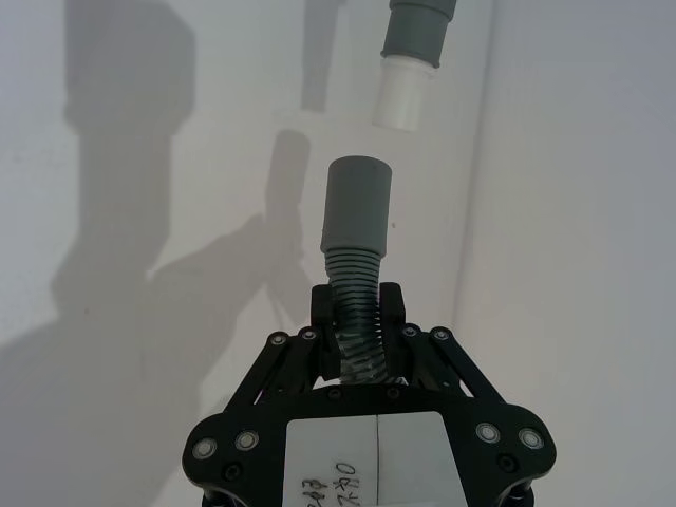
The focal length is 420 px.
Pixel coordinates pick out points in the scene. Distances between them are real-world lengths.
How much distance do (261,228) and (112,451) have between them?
5.27 inches

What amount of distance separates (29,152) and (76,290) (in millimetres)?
60

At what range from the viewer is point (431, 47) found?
16.2cm

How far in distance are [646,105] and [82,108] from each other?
474 millimetres

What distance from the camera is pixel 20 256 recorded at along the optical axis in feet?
0.550

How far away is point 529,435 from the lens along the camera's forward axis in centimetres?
10.4

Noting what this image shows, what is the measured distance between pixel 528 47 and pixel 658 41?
0.135 meters

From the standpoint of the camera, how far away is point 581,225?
421 mm

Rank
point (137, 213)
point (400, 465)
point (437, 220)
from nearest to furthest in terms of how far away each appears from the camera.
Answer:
point (400, 465)
point (137, 213)
point (437, 220)

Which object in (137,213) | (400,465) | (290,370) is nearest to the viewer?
(400,465)

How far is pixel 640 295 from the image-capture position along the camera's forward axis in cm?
38.7

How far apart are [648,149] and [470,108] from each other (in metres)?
0.198

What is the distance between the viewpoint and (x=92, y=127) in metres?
0.179

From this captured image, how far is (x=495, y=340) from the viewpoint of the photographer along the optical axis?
40.7 cm

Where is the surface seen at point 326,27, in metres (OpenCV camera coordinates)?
(-0.008, -0.136, 0.249)

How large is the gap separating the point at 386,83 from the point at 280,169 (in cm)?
8.5

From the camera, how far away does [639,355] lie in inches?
15.05

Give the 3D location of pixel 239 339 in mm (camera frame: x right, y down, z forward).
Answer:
(-57, 49, 236)

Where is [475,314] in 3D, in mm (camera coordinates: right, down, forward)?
(123, 55, 375)

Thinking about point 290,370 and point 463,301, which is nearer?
point 290,370

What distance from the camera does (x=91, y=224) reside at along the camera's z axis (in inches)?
7.17

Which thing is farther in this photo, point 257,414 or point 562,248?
point 562,248
